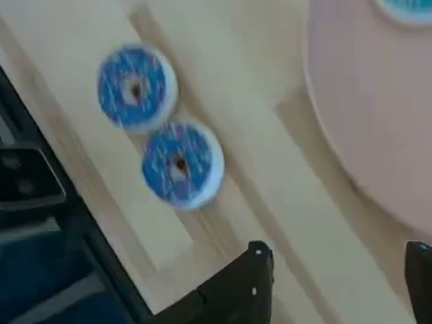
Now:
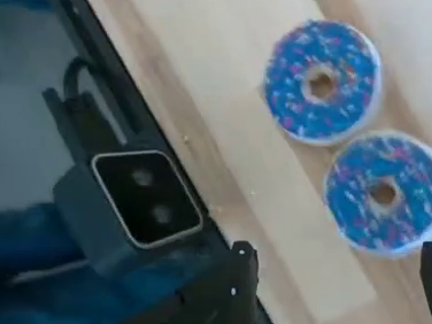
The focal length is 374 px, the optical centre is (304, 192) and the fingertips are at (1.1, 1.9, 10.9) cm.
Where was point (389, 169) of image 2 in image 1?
[177, 146]
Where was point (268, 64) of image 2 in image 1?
[97, 78]
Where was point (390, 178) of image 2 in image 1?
[178, 152]
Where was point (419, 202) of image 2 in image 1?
[196, 167]
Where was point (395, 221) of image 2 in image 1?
[185, 181]
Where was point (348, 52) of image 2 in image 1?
[146, 68]
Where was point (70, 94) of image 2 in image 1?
out of view
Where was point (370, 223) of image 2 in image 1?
[167, 184]
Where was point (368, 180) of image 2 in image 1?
[165, 155]
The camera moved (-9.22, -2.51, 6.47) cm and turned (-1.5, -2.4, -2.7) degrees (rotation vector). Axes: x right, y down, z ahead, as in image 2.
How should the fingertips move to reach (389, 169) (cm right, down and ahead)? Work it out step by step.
Same point in image 1: (177, 146)
Lens distortion: small
With the camera's turn undone = (177, 146) rotated by (1.5, 2.4, 2.7) degrees = (196, 131)
Shift in x = 196 - 389 = -193 px
Pixels from centre = 196 - 304 = -108 px
Depth = (focal length * move right - pixels from centre * move ahead) / shift = (374 * (-9.22) - (-108) * 6.47) / (-193) = (-3448.28 - (-698.76)) / (-193) = -2749.52 / (-193) = 14.2 cm
Right of the camera = (x - centre x) * depth / focal length = (389 - 304) * 14.2 / 374 = 3.2 cm
Down from the camera = (y - centre y) * depth / focal length = (169 - 192) * 14.2 / 374 = -0.9 cm
Offset = (right, down, depth) - fingertips = (3.2, -0.9, 14.2) - (1.1, 1.9, 10.9) = (2.1, -2.8, 3.3) cm
Would the fingertips close on that exact spot? no
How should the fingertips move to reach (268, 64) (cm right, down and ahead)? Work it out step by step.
Same point in image 1: (97, 78)
Lens distortion: small
With the camera's turn undone = (97, 78) rotated by (1.5, 2.4, 2.7) degrees = (121, 61)
Shift in x = 121 - 268 = -147 px
Pixels from centre = 121 - 304 = -183 px
Depth = (focal length * move right - pixels from centre * move ahead) / shift = (374 * (-9.22) - (-183) * 6.47) / (-147) = (-3448.28 - (-1184.01)) / (-147) = -2264.27 / (-147) = 15.4 cm
Right of the camera = (x - centre x) * depth / focal length = (268 - 304) * 15.4 / 374 = -1.5 cm
Down from the camera = (y - centre y) * depth / focal length = (64 - 192) * 15.4 / 374 = -5.3 cm
Offset = (right, down, depth) - fingertips = (-1.5, -5.3, 15.4) - (1.1, 1.9, 10.9) = (-2.6, -7.2, 4.5) cm
Would the fingertips close on that exact spot? no
